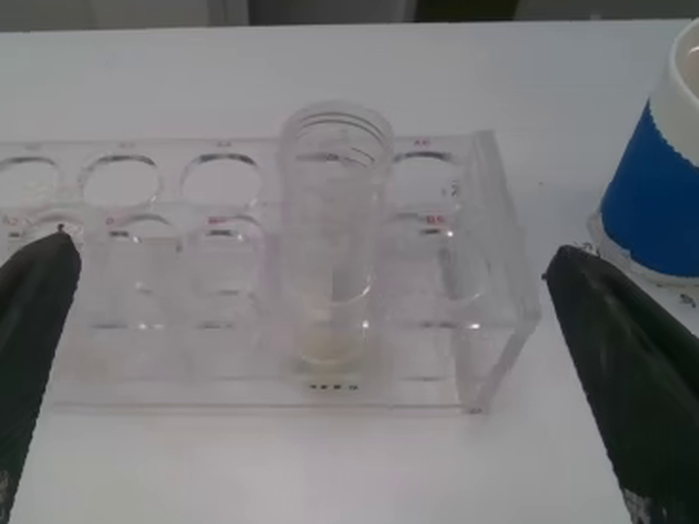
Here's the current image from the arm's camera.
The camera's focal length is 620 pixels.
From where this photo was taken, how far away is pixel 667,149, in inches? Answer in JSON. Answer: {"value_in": 9.7}
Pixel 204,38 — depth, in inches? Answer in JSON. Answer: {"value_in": 14.3}
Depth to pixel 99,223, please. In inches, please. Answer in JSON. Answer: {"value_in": 8.2}
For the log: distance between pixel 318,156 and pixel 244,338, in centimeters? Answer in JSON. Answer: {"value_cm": 9.5}
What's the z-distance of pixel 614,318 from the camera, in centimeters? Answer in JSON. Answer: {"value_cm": 10.4}
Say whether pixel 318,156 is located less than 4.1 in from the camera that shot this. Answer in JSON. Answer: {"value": false}
